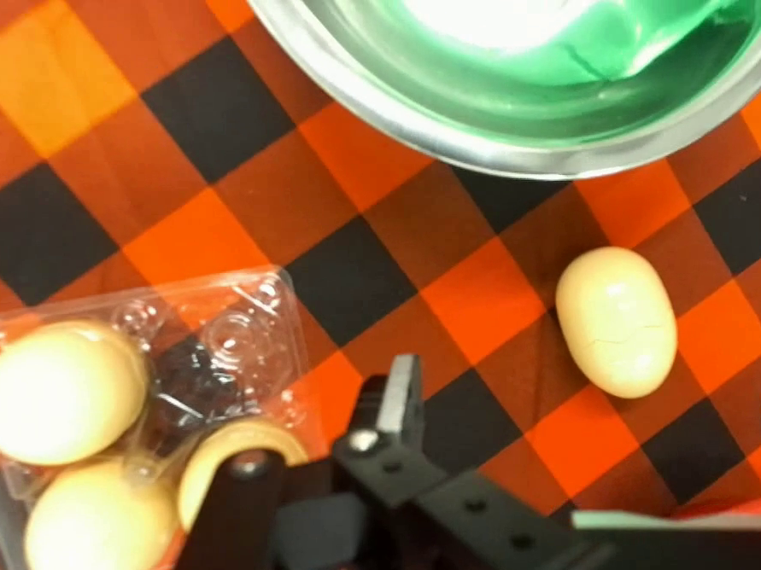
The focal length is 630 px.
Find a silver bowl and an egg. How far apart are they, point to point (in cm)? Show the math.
Silver bowl: at (523, 163), depth ≈ 18.9 cm
Egg: at (617, 322), depth ≈ 23.6 cm
Difference across the image ≈ 6.3 cm
Depth difference = 23.6 - 18.9 = 4.7 cm
Straight-line distance = √(difference across the image² + depth difference²) = √(6.3² + 4.7²) = 7.9 cm
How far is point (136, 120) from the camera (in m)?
0.233
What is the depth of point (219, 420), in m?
0.248
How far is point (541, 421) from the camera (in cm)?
28.0
